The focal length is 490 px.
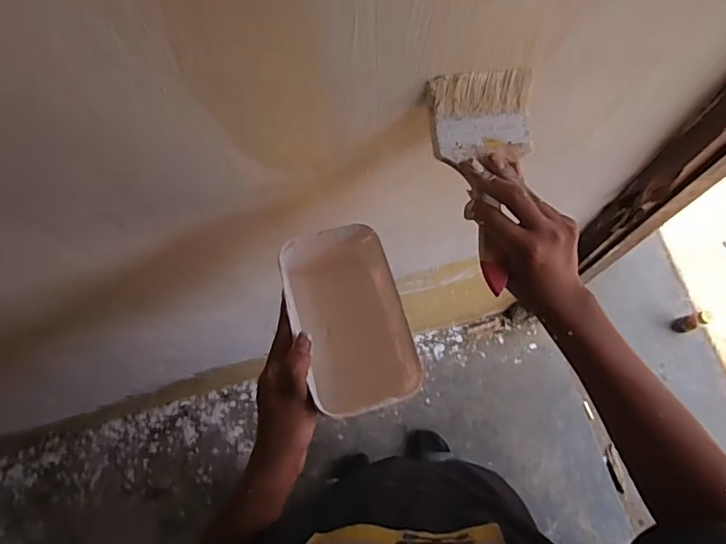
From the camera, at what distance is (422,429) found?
1.465m

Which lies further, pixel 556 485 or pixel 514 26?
pixel 556 485

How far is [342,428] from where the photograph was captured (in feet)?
4.898

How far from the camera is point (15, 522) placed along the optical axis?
4.762ft

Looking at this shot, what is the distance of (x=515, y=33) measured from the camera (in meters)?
0.393

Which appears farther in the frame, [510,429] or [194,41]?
[510,429]

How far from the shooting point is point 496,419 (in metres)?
1.500

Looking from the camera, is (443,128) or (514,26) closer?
(514,26)

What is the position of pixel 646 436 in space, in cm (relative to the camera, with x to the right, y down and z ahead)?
(24.5, 14.2, 42.6)

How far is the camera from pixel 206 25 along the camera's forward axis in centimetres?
31.6

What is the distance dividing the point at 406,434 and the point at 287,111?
1220 mm

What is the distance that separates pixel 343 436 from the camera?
1.486 m

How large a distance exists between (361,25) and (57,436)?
5.239 ft

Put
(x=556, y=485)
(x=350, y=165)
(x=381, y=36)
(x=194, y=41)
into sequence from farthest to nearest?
(x=556, y=485) > (x=350, y=165) > (x=381, y=36) > (x=194, y=41)

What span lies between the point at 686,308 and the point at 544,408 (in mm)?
573

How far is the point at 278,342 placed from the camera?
1.579 ft

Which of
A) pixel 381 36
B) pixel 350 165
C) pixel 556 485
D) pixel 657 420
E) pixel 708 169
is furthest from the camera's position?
pixel 556 485

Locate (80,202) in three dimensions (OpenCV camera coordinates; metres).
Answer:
(-0.271, -0.067, 0.473)

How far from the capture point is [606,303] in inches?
65.34

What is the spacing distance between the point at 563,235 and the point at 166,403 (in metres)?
1.412

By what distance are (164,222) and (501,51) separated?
1.237 feet

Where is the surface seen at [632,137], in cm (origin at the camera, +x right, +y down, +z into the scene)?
(34.9, -17.4, 63.7)

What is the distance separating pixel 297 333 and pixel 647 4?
1.343 feet
